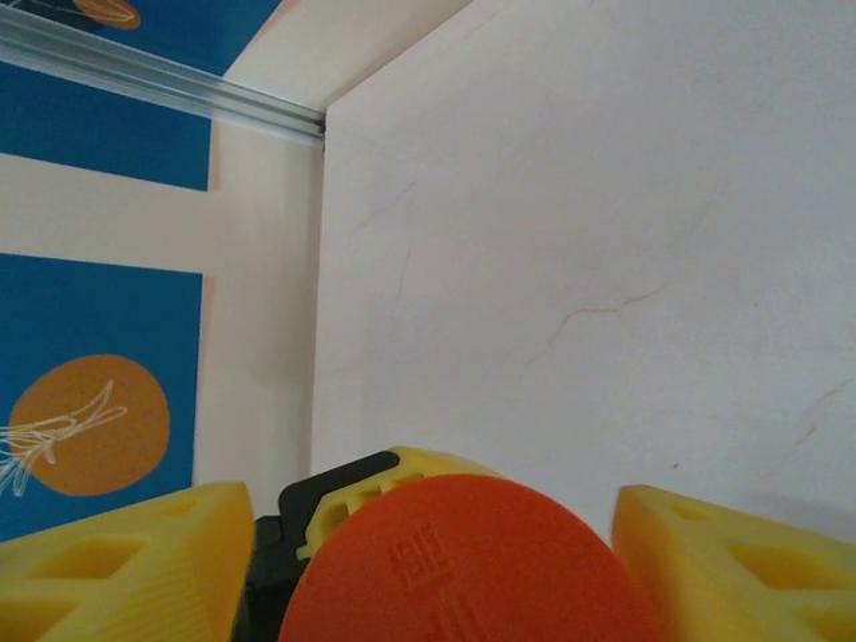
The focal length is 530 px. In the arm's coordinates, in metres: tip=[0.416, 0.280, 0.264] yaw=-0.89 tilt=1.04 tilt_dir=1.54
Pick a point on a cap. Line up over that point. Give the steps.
Cap: at (468, 569)
Where the gripper would land: (848, 437)
Offset right in the image ≈ 0.026 m (measured parallel to the ground, though from here the point appears left of the landing spot)
Offset up in the image ≈ -0.001 m
Image right, in the arm's axes = (cos(yaw), sin(yaw)) = (cos(-0.89), sin(-0.89)) = (0.629, -0.777)
Image up, in the arm's axes = (-sin(yaw), cos(yaw)) = (0.777, 0.629)
Move = offset right × image right + offset up × image up = 0.026 × (0.629, -0.777) + (-0.001) × (0.777, 0.629) = (0.016, -0.021) m
Goal = tip + move = (0.416, 0.280) + (0.016, -0.021) = (0.432, 0.259) m
Length of the move = √(0.016² + (-0.021)²) = 0.026 m
Lined up to begin with (within 0.02 m)? 0.026 ≥ 0.02, so no
